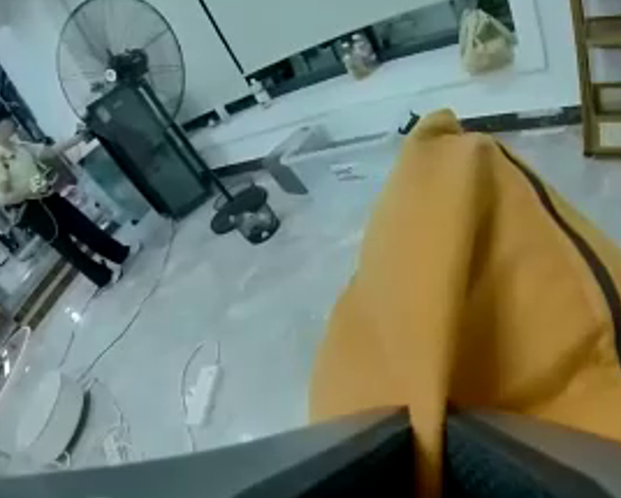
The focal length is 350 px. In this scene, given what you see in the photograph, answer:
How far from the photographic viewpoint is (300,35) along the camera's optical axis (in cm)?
185.2

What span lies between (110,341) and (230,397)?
1.28 m

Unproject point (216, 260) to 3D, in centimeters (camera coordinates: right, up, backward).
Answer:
(-56.8, -7.1, -220.2)

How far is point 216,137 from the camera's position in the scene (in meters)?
2.80

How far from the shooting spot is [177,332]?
1.84 meters

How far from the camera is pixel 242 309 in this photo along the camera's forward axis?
1.69 metres

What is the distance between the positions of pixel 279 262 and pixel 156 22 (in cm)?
139.9

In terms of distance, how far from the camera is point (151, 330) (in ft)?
6.58

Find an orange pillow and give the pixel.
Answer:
(499,276)

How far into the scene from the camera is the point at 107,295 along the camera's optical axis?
9.027ft

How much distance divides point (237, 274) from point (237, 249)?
264 millimetres

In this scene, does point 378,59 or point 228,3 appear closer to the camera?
point 378,59

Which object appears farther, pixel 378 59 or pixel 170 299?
pixel 170 299

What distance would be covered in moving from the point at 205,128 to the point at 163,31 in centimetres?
122.2

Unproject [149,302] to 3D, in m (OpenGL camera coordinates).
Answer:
(-1.023, -0.333, -2.263)

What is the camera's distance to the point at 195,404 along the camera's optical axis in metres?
1.39

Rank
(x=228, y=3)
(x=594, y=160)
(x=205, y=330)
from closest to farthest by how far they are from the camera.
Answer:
(x=594, y=160) < (x=205, y=330) < (x=228, y=3)

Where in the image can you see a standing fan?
(121, 66)

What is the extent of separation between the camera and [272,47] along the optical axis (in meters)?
2.02
